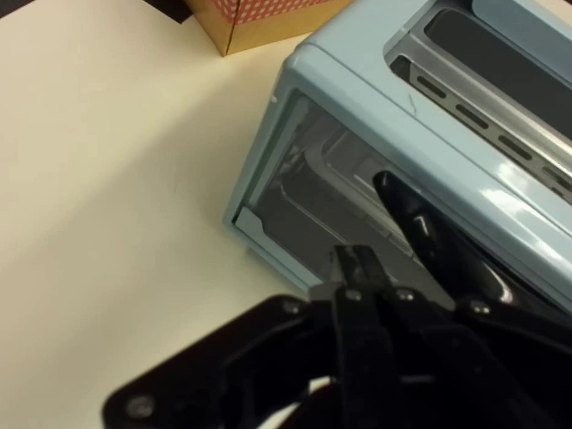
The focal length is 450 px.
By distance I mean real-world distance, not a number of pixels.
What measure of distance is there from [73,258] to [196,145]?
142 millimetres

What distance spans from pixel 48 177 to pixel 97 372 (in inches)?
6.08

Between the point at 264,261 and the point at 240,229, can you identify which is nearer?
the point at 240,229

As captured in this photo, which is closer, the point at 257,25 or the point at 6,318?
the point at 6,318

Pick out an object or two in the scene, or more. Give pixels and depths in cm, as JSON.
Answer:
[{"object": "oven door", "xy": [321, 216], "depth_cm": 32.9}]

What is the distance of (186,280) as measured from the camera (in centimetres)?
34.4

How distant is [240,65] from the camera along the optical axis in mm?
454

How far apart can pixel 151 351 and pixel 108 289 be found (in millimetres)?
55

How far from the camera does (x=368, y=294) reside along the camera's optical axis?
130 mm

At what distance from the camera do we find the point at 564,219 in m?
0.220

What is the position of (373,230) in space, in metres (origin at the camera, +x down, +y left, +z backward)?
(0.011, -0.061, -0.320)

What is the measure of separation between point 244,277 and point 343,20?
20.4cm

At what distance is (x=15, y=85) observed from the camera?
370mm

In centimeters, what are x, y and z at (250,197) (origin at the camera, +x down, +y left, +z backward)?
(-1.2, 2.5, -31.6)

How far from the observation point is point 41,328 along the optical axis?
299 mm

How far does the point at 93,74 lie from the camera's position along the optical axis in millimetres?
397

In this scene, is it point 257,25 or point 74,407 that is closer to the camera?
point 74,407

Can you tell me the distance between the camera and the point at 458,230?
0.226 m
